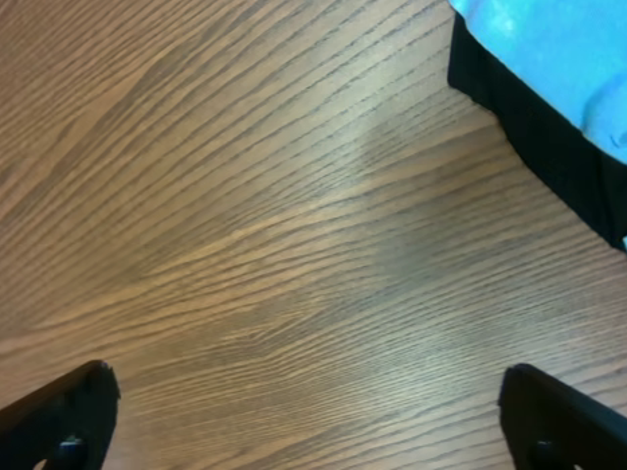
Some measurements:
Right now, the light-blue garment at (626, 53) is 21.1 cm from the gripper tips.
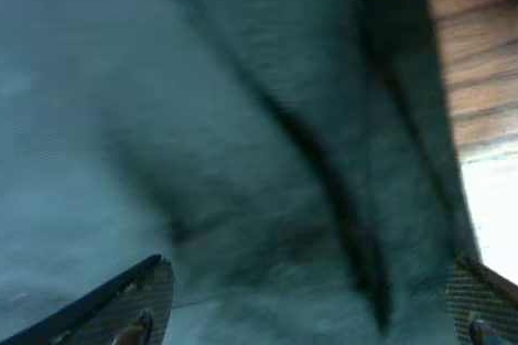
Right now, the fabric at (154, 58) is 7.1 cm from the gripper tips.
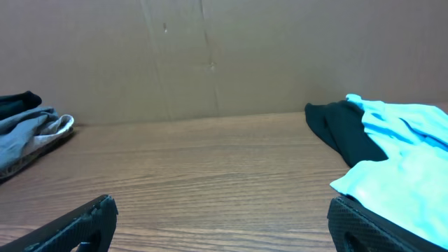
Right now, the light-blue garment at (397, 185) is 31.3 cm from the gripper tips.
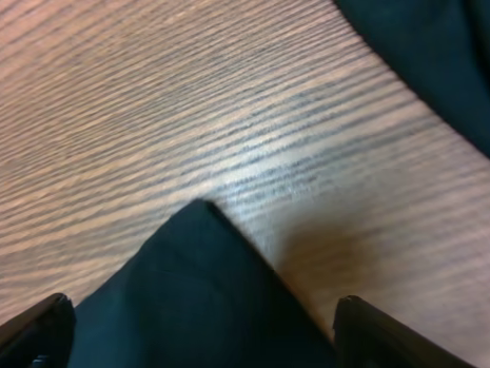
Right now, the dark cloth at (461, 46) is 12.1 cm from the gripper tips.
